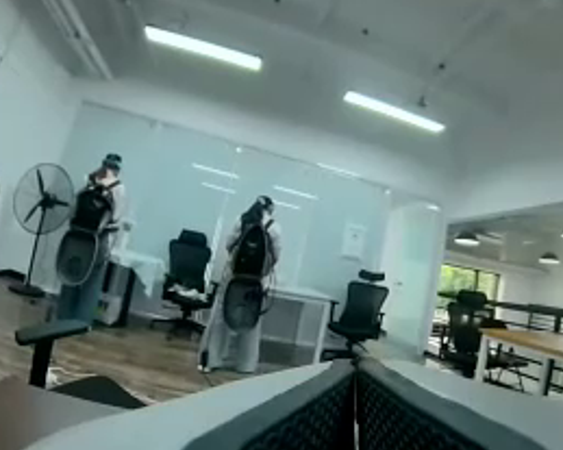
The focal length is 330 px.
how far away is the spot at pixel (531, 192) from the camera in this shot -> Close to 308.0cm.
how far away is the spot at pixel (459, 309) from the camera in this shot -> Close to 298.7cm.
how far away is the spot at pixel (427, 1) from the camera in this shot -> Close to 257.3cm.
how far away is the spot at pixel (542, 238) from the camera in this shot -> Close to 444.3cm.
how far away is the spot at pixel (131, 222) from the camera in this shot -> Close to 352.0cm.
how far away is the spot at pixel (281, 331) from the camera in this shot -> Close to 390.7cm.
